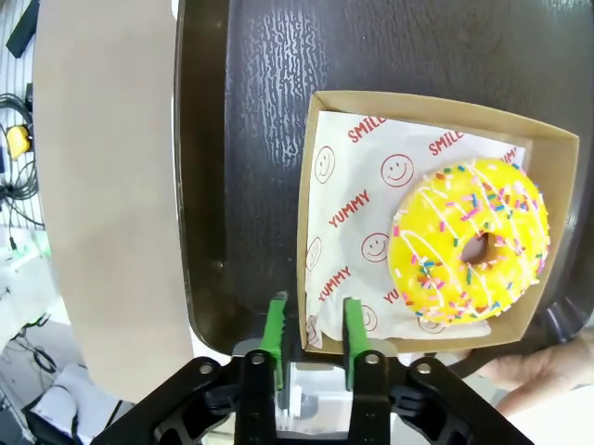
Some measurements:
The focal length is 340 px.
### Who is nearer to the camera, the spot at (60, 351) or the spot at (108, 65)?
the spot at (108, 65)

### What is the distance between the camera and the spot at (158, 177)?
around 15.4 inches

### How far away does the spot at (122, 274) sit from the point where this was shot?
around 17.3 inches

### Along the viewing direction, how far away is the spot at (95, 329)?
around 18.9 inches

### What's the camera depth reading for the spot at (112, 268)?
around 17.2 inches

